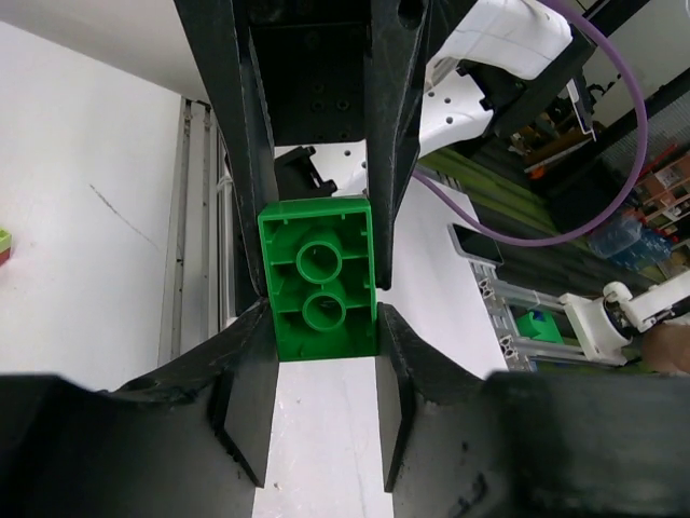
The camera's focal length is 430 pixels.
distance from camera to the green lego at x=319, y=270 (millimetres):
127
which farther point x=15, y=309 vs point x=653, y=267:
point x=653, y=267
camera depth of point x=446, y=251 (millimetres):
815
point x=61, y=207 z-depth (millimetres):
419
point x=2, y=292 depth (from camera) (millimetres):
351
